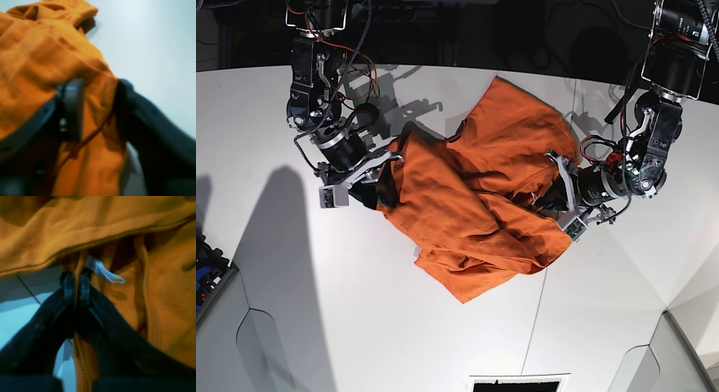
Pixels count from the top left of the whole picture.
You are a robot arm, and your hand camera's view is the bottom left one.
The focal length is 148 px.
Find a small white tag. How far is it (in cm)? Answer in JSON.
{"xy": [104, 271], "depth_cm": 11.6}
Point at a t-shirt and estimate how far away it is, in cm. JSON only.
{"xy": [187, 305], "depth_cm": 11.5}
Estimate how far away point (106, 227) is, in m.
0.108
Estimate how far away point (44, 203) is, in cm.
12.0
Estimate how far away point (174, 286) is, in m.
0.115
